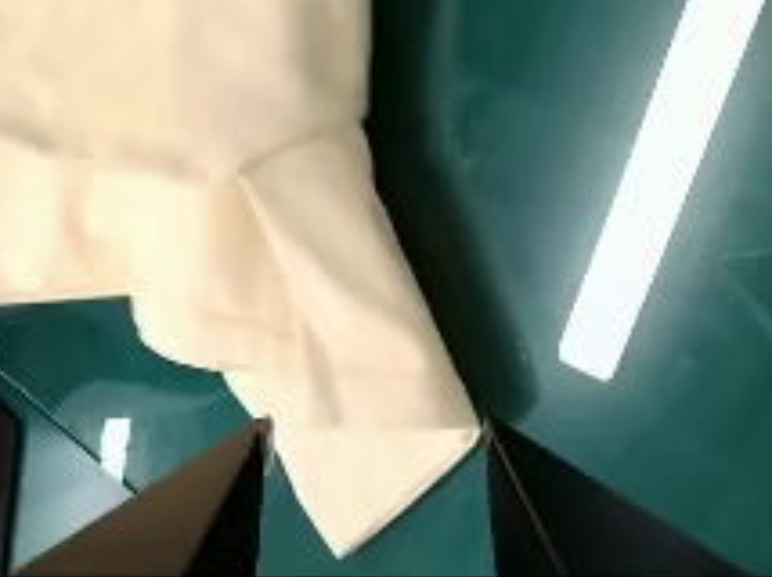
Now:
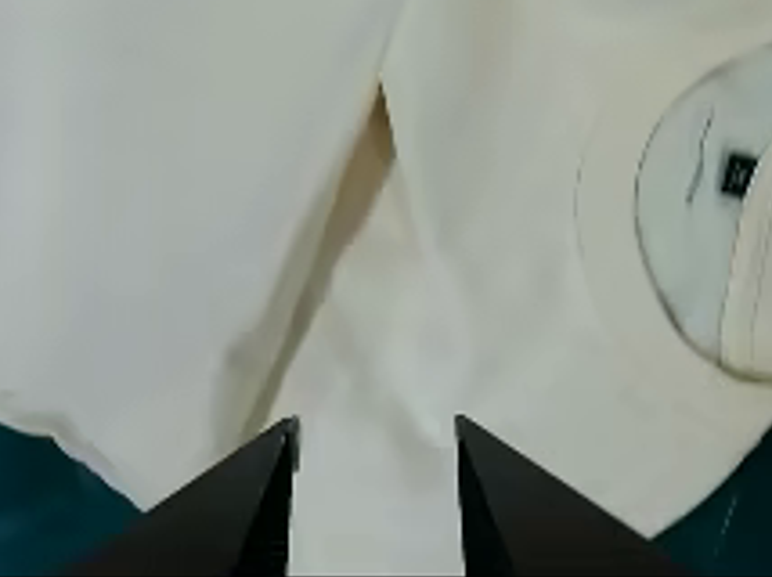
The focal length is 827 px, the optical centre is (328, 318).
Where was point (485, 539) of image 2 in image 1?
on the gripper
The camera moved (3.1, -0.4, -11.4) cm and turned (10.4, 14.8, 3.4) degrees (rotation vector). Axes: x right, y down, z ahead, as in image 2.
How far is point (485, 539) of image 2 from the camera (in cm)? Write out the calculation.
In image 1: it moves with the camera, so can't triangulate
Depth ~ 13.7 cm
